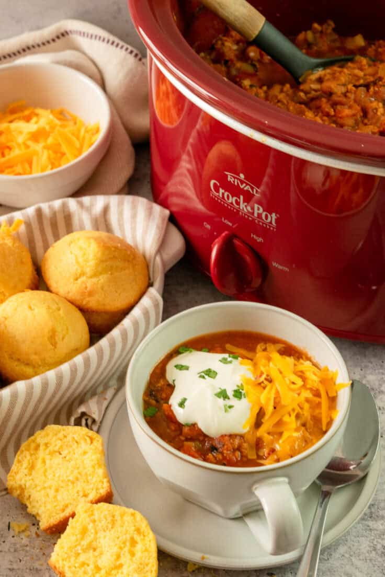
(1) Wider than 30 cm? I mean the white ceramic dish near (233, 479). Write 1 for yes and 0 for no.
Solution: 0
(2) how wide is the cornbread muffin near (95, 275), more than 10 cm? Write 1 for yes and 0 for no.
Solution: 0
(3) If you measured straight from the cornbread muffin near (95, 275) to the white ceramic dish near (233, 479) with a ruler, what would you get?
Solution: Around 19.5 cm.
